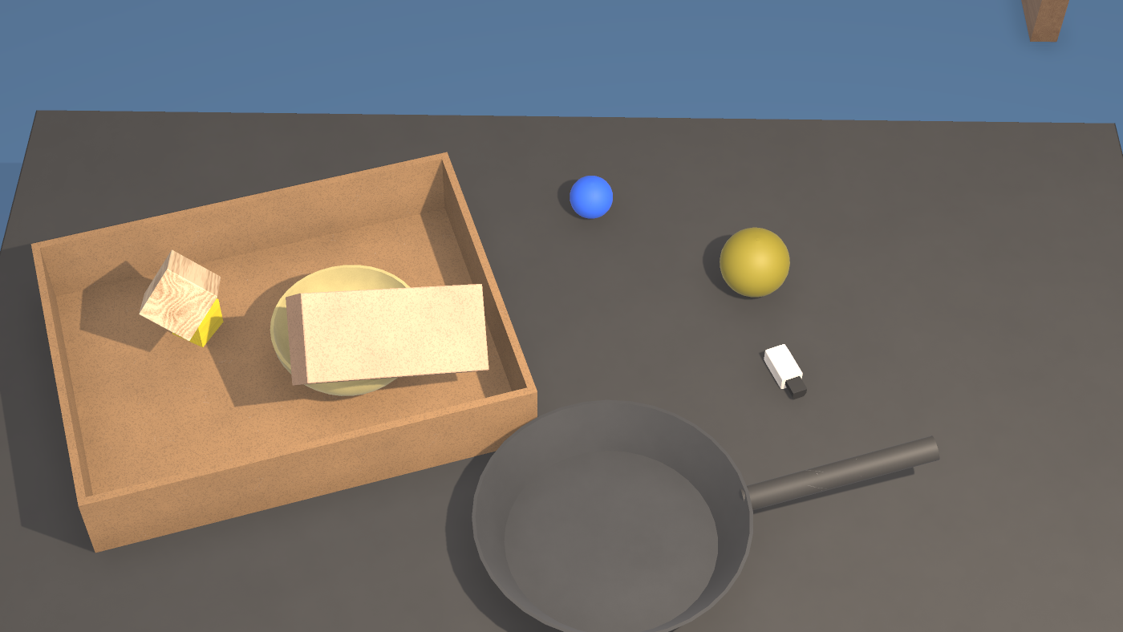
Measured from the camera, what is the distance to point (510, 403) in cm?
161.8

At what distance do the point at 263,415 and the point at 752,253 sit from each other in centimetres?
47.7

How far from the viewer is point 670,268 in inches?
70.95

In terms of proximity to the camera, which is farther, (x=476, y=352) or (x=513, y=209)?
(x=513, y=209)

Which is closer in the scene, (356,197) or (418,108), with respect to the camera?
(356,197)

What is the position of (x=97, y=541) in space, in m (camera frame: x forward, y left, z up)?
(1.587, 0.398, -0.194)

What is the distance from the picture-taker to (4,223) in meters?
2.99

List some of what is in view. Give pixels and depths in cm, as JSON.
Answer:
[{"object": "ball", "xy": [591, 196], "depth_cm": 180.8}, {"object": "box", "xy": [386, 333], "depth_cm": 160.9}]

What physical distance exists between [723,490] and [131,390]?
55.0 cm

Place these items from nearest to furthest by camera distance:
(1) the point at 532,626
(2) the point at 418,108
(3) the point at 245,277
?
(1) the point at 532,626 → (3) the point at 245,277 → (2) the point at 418,108

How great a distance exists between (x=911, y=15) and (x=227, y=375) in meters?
1.94

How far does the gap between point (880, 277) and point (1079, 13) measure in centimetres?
171.7

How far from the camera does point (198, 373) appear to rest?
1.72m

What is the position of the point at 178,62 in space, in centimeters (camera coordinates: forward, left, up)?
(321.9, 66.7, 44.2)

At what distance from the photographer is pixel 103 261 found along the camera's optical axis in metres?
1.75

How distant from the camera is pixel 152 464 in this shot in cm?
165.2

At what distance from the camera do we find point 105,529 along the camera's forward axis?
157.7cm

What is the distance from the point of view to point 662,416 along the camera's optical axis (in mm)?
1643
